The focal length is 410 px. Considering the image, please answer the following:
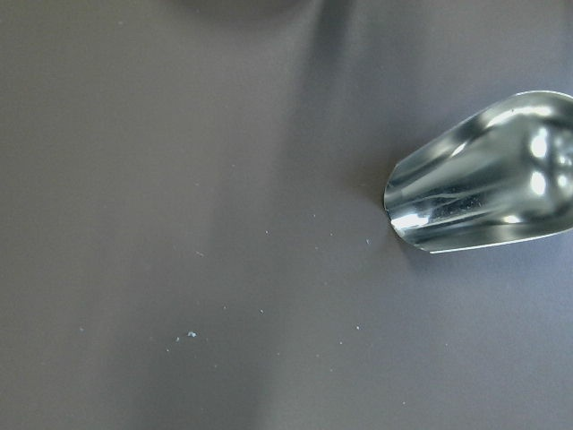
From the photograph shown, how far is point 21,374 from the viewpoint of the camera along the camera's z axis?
0.29 m

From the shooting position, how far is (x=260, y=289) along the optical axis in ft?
0.98

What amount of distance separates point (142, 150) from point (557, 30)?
0.34 m

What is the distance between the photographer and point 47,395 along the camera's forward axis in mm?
289

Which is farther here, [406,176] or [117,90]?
[117,90]

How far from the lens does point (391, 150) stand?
0.31 meters

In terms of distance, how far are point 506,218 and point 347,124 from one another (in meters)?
0.13

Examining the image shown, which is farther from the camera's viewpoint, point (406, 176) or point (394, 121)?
point (394, 121)

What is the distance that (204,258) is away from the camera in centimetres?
30.2

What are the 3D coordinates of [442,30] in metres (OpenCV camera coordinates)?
(0.122, -0.144, 0.325)

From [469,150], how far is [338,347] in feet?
0.55

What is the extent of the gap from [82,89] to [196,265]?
6.34 inches

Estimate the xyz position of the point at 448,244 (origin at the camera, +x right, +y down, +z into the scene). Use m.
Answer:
(0.114, 0.022, 0.293)

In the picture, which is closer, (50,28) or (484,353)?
(484,353)

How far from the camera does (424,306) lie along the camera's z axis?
300mm

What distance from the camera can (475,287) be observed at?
11.89 inches

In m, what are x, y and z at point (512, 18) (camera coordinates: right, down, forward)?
(0.178, -0.155, 0.327)

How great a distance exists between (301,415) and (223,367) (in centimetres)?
6.4

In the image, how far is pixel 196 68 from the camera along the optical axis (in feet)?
1.05

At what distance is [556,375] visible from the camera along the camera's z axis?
29.5 cm

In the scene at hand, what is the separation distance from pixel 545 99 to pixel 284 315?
0.778 ft
